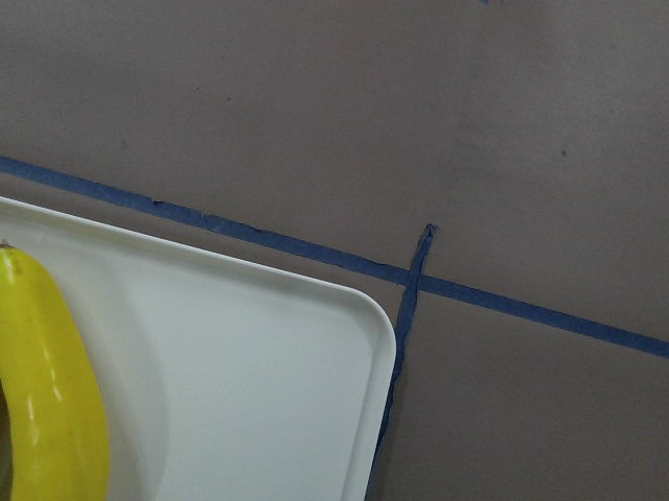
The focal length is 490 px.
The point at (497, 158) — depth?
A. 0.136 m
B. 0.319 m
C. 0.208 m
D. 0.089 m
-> B
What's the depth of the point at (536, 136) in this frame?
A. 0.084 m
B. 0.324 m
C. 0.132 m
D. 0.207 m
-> B
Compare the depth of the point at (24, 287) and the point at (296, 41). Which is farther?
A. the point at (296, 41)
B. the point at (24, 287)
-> A
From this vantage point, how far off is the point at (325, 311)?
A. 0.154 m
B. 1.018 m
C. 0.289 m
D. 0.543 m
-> C
